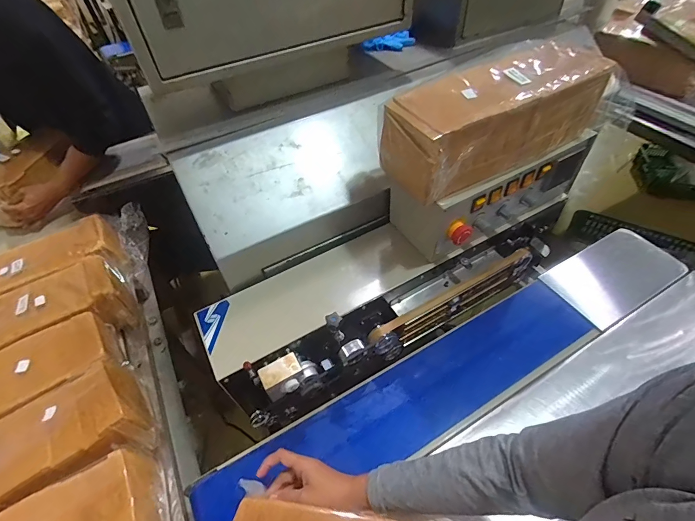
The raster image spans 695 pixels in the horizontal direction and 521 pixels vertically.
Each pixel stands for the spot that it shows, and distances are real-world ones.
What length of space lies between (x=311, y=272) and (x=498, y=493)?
0.477m

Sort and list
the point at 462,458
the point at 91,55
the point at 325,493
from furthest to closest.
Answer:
the point at 91,55 → the point at 325,493 → the point at 462,458

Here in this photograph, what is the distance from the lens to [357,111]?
2.299ft

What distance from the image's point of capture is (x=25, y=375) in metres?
0.617

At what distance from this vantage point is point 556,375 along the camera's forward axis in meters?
0.635

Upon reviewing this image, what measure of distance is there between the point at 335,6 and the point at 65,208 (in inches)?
34.84

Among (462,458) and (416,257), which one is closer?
(462,458)

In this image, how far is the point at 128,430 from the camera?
577 mm

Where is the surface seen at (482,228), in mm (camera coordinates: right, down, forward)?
(236, -56, 646)

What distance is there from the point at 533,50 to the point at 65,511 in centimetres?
93.8

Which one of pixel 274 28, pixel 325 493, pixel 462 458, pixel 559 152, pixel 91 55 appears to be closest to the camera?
pixel 462 458

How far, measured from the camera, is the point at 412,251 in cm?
69.3

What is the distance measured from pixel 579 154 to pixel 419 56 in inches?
16.57

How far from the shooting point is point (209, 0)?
0.871 metres

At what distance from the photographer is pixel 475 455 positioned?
0.406 m

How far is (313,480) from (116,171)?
1.010 meters

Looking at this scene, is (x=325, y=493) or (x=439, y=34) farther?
(x=439, y=34)

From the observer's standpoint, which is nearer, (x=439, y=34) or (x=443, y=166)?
(x=443, y=166)

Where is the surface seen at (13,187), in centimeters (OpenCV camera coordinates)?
(-88.8, -19.5, 98.3)

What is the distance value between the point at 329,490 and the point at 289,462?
6.2 centimetres

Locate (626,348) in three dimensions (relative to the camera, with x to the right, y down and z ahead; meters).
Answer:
(0.499, 0.158, 0.660)

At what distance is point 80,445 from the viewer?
54.4 centimetres

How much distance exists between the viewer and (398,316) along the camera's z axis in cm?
64.3
